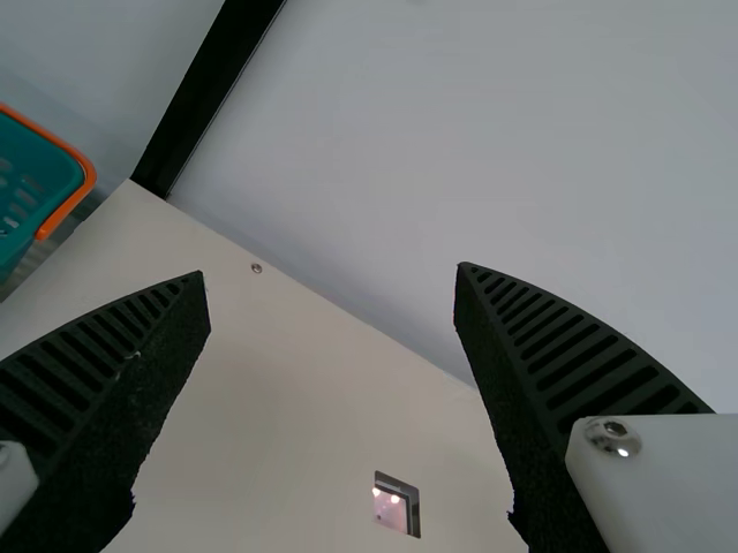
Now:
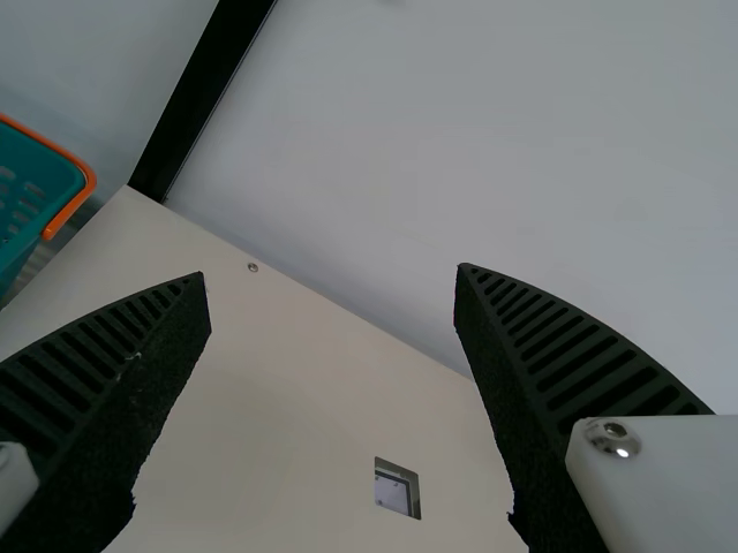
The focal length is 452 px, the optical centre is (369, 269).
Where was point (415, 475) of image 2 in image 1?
[416, 490]
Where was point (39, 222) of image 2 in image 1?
[36, 219]
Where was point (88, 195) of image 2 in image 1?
[88, 191]
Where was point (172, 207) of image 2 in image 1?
[175, 204]
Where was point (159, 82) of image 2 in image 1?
[166, 73]
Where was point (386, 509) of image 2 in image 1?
[385, 527]
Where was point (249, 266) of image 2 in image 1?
[253, 267]
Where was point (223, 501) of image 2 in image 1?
[216, 517]
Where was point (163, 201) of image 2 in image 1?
[166, 196]
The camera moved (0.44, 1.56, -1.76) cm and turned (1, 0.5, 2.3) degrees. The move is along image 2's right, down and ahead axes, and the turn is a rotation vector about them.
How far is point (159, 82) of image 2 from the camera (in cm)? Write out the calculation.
Same point in image 1: (166, 73)
Lens distortion: small
Corrected for the turn = (166, 73) rotated by (-1, -0.5, -2.3) degrees = (155, 90)
Parallax in y = 90 - 82 = 8 px, too small to triangulate
Depth by eye ≈ 47.7 cm
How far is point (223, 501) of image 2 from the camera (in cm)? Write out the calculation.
Same point in image 1: (216, 517)
Lens distortion: small
Corrected for the turn = (216, 517) rotated by (-1, -0.5, -2.3) degrees = (220, 534)
Parallax in y = 534 - 501 = 33 px
Pixels from centre = 534 - 269 = 265 px
Depth = (focal length × move down - pixels from centre × move ahead) / parallax = (452 × 1.56 - 265 × (-1.76)) / 33 = (705.12 - (-466.4)) / 33 = 1171.52 / 33 = 35.5 cm
